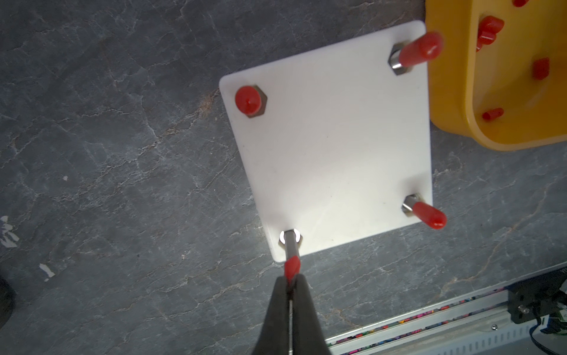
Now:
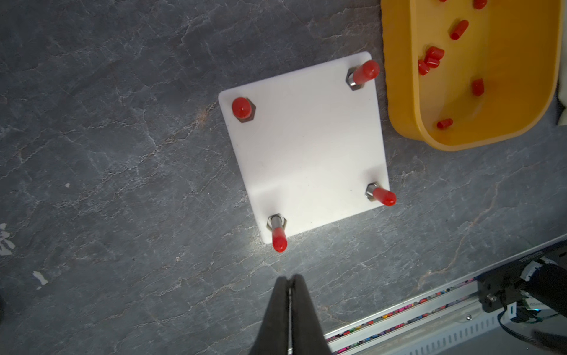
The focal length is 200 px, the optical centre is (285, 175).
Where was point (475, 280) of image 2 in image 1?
[506, 289]
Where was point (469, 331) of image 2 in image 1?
[493, 340]
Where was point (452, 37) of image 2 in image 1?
[515, 4]
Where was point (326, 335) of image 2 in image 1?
[337, 337]
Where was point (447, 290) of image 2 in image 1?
[473, 298]
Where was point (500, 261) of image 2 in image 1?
[538, 271]
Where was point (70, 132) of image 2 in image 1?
[64, 121]
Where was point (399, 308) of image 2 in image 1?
[417, 314]
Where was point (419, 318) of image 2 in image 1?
[438, 325]
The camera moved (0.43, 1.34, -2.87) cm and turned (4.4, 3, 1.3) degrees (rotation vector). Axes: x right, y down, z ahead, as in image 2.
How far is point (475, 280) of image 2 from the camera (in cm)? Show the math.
Same point in image 1: (506, 289)
Lens distortion: small, but non-square pixels can throw off triangulation
Depth by eye: about 33.9 cm
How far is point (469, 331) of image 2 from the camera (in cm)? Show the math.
Same point in image 1: (493, 340)
Lens distortion: small, but non-square pixels can throw off triangulation
Depth by eye: about 35.6 cm
